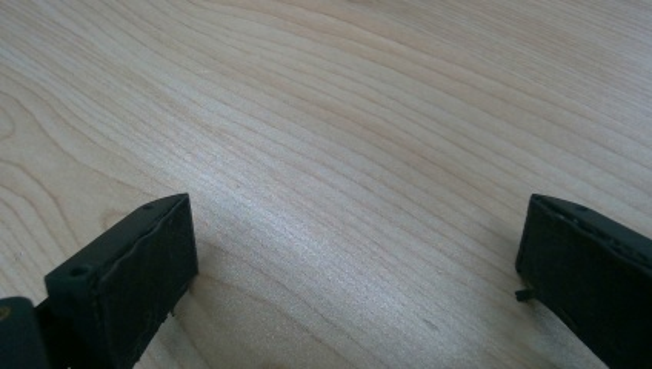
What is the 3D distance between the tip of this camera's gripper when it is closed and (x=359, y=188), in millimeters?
8

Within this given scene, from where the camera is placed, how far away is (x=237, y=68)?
0.428 feet

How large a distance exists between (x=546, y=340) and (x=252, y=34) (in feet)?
0.477

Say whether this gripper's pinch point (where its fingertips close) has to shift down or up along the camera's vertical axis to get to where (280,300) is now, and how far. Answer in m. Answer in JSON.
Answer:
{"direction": "down", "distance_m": 0.025}

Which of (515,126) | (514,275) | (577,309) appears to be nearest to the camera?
(577,309)

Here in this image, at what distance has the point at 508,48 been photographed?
0.134 meters

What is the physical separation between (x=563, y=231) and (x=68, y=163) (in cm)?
14.5

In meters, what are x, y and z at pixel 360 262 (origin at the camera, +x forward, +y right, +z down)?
(0.096, 0.010, 0.022)

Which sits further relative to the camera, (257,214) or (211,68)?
(211,68)

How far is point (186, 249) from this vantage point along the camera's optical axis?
79 mm

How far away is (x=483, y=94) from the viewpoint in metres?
0.124

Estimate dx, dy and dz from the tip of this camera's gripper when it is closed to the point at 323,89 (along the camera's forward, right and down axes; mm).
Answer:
(13, -9, -42)

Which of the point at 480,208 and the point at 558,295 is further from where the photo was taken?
the point at 480,208

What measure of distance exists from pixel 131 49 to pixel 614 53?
7.68 inches

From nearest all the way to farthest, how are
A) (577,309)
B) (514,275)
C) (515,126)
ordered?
(577,309) < (514,275) < (515,126)

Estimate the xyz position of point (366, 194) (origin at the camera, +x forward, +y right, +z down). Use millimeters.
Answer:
(106, 13, 3)

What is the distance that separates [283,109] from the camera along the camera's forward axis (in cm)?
12.1

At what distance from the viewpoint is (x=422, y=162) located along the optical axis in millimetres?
111

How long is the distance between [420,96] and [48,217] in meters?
0.130

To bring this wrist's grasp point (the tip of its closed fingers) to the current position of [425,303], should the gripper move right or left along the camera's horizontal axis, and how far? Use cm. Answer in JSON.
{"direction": "right", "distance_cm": 1.8}

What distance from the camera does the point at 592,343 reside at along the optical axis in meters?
0.067

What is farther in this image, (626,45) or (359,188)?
(626,45)

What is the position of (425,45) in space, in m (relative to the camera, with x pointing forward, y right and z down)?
(0.135, 0.041, -0.057)

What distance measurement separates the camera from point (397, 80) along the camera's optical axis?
127 millimetres

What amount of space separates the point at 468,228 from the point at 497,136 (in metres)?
0.037

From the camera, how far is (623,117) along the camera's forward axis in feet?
0.388

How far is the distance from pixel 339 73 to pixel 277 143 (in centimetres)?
3.9
